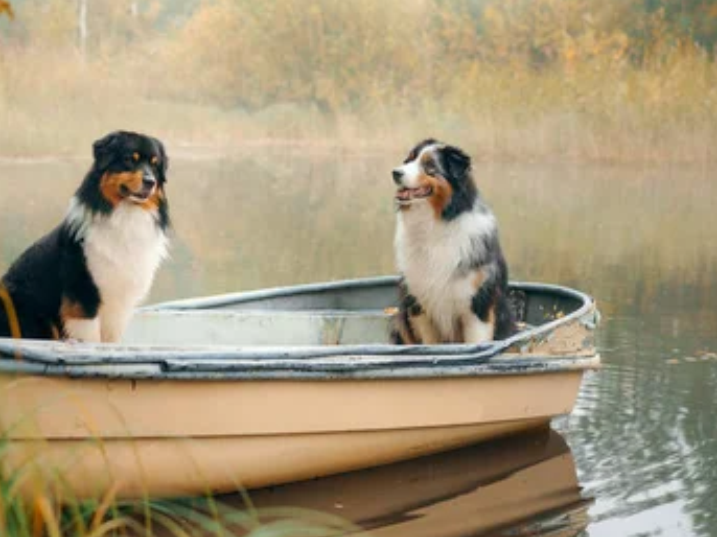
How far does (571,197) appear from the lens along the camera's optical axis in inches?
721

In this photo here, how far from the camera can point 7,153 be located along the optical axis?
20.8 metres

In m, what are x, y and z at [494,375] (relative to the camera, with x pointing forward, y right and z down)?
(5.87, 0.62, 0.49)

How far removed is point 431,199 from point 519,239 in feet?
26.7

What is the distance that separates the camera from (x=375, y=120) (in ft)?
84.2

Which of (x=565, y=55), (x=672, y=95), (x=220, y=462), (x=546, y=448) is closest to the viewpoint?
(x=220, y=462)

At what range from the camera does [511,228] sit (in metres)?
14.9

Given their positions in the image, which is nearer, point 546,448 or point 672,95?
point 546,448

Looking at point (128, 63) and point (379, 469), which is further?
point (128, 63)

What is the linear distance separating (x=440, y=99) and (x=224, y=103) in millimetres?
6280

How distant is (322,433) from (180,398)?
828mm

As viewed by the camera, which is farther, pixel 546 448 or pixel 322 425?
pixel 546 448

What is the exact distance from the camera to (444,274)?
6025mm

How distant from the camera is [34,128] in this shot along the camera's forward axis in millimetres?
21190

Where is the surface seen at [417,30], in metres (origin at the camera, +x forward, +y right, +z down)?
(29.17, 1.34, -5.49)

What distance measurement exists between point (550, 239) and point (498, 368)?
27.4 ft

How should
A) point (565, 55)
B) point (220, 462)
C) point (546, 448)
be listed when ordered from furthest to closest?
point (565, 55) > point (546, 448) > point (220, 462)

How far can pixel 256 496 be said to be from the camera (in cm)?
536

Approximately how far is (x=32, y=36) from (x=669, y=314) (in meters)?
24.9

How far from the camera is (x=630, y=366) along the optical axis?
826 cm

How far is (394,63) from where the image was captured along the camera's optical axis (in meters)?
29.2

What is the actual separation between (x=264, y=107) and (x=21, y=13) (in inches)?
311

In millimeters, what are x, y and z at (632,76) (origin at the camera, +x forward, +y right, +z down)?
(22750, 4839, -3413)
